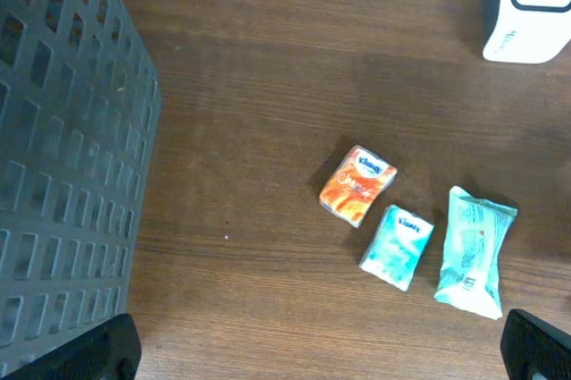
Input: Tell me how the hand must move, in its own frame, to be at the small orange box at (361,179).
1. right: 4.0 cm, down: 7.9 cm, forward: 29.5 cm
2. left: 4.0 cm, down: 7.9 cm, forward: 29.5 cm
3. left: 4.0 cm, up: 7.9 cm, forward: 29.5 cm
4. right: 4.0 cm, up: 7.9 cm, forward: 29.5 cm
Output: 1.
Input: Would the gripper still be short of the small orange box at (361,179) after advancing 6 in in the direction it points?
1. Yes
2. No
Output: 1.
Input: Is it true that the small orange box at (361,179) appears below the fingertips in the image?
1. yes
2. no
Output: 2.
